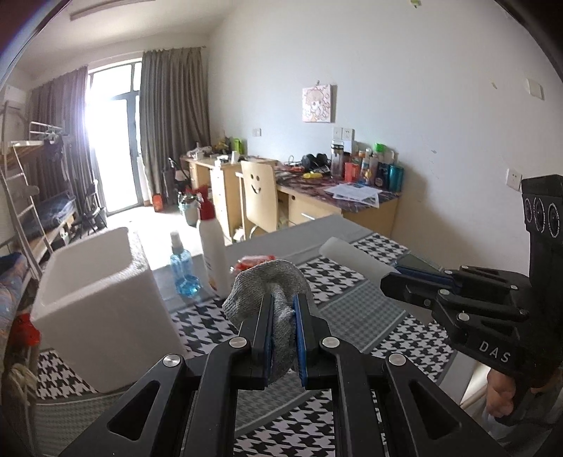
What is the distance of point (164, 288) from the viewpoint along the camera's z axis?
0.389m

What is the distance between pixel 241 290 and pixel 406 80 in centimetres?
135.3

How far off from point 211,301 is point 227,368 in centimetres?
32.8

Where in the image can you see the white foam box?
[95,302]

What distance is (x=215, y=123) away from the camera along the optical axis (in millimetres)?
2899

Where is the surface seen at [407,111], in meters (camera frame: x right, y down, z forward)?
(0.687, -0.740, 0.887)

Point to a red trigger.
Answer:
[207,210]

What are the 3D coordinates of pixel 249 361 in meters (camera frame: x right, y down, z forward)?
(-0.013, 0.045, 0.074)

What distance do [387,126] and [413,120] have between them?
174 mm

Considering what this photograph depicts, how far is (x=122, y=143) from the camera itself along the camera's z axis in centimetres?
251.0

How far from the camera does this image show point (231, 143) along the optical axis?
100.54 inches

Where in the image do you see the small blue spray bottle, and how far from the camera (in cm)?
(183, 270), 35.6 cm

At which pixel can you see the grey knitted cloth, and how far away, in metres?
[267, 284], 0.138 metres

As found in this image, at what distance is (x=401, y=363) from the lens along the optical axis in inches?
2.50

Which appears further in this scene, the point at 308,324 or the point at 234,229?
the point at 234,229

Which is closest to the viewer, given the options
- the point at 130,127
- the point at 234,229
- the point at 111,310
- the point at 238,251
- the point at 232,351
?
the point at 232,351

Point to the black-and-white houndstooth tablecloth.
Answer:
[352, 338]

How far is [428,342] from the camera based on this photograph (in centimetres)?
27.2

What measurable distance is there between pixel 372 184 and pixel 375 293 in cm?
92.8

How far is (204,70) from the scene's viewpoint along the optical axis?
2.613m

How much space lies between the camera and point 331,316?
0.343 meters

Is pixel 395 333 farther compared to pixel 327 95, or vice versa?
pixel 327 95
